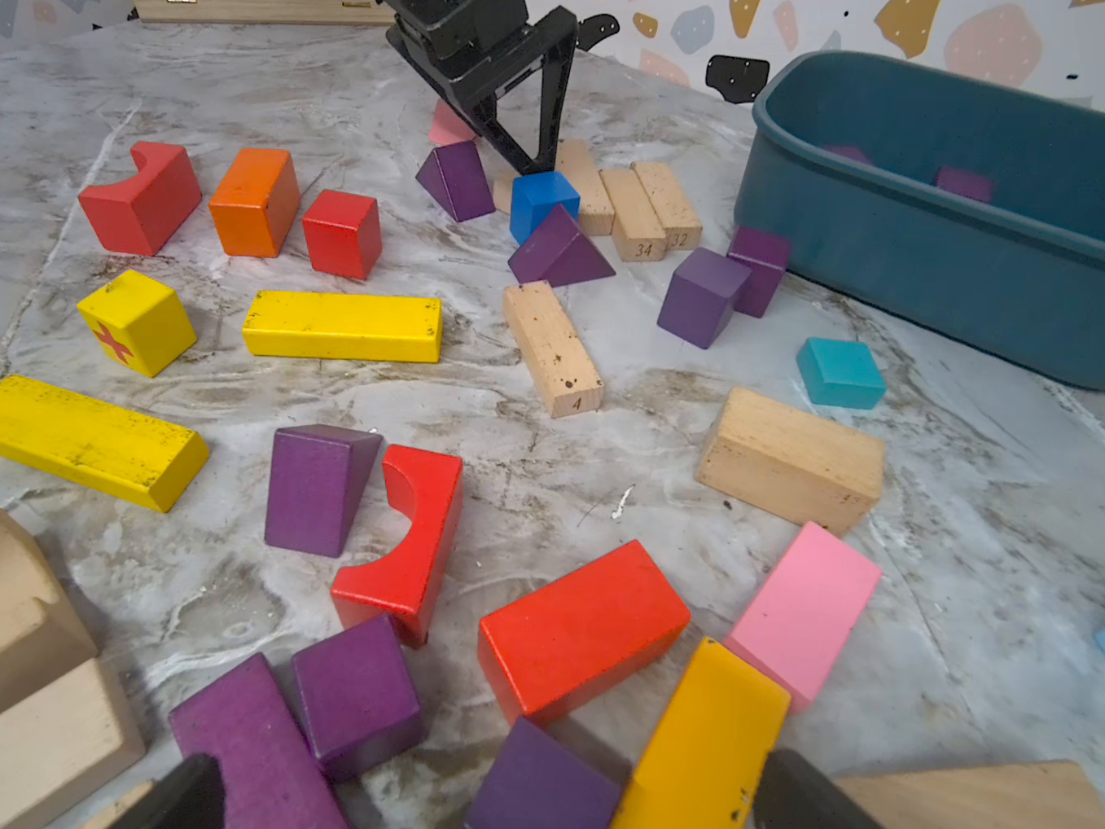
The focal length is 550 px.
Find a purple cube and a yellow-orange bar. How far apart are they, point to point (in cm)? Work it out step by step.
Purple cube: pixel (356, 693), depth ≈ 14.7 cm
Yellow-orange bar: pixel (677, 797), depth ≈ 14.8 cm
Gap across the image ≈ 9.0 cm
Depth gap = 14.8 - 14.7 = 0.1 cm
Total distance = √(gap across the image² + depth gap²) = √(9.0² + 0.1²) = 9.0 cm
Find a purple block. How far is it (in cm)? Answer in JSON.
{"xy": [541, 818], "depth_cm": 13.1}
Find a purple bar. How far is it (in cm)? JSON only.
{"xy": [263, 786], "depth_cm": 14.6}
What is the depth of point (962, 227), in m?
0.254
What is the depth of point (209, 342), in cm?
26.6
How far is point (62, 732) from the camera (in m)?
0.153
